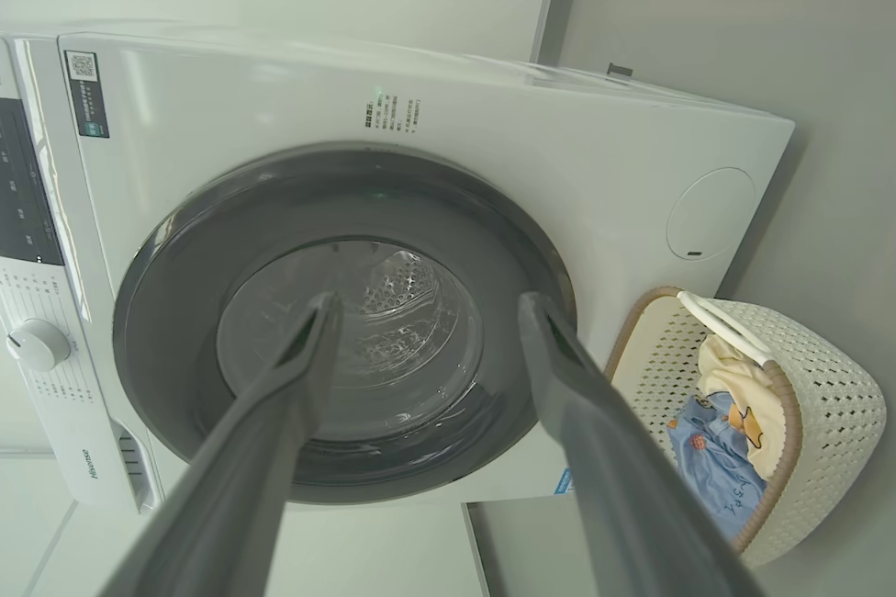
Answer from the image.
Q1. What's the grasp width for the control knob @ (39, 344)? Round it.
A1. 5 centimeters.

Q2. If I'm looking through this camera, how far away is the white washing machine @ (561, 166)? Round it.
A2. 42 centimeters.

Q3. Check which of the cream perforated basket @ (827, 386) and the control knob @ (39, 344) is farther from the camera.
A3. The control knob.

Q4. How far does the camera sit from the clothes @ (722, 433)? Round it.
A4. 45 centimeters.

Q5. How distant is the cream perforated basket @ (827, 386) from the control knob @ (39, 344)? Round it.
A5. 70 centimeters.

